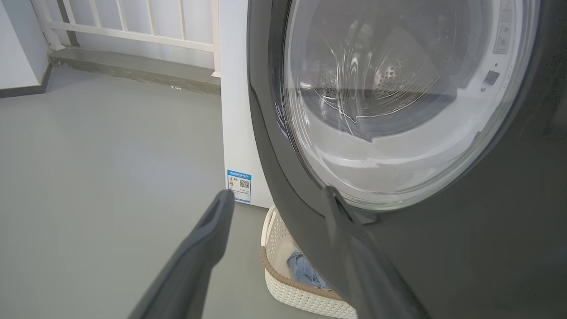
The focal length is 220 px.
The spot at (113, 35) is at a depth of 1.146 metres.
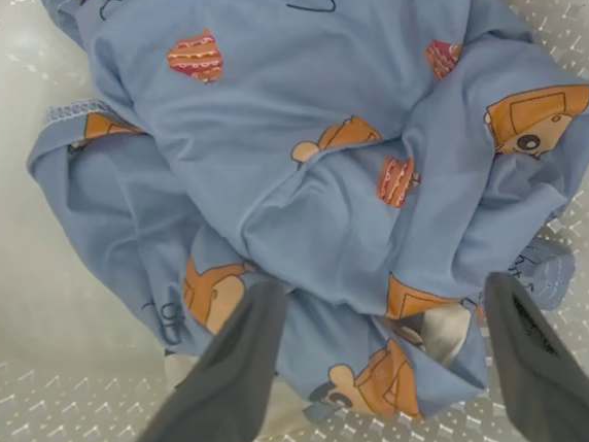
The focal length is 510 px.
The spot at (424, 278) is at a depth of 0.153 metres.
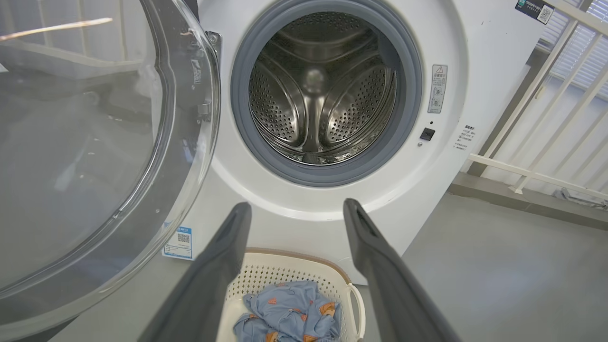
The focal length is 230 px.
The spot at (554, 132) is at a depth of 1.265 metres.
